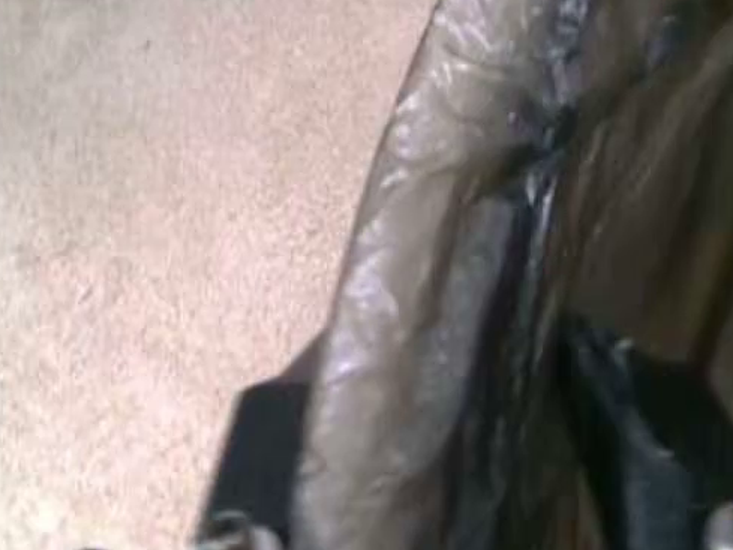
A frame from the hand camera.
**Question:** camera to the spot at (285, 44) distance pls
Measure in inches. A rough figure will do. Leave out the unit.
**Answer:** 19

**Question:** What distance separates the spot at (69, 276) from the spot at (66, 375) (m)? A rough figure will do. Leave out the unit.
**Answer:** 0.05

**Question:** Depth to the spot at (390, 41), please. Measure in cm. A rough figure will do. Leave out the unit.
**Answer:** 47

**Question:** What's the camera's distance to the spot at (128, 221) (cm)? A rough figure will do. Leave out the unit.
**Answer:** 47

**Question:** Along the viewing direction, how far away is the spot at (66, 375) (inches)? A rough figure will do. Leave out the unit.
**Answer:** 17

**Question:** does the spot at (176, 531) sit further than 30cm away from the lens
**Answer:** yes

